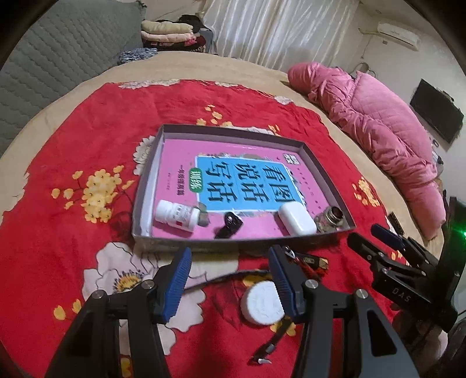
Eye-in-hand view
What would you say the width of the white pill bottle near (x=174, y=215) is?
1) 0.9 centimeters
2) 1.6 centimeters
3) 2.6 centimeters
3
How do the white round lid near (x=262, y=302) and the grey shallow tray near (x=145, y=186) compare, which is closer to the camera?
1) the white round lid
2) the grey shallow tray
1
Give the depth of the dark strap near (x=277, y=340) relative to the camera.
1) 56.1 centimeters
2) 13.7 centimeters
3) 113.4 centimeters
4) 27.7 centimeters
2
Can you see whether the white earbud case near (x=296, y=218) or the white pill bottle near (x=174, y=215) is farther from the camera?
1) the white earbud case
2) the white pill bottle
1
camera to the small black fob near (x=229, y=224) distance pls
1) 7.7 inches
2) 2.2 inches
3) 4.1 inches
1
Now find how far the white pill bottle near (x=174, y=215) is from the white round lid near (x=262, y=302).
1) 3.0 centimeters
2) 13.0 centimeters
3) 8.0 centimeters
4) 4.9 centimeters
2
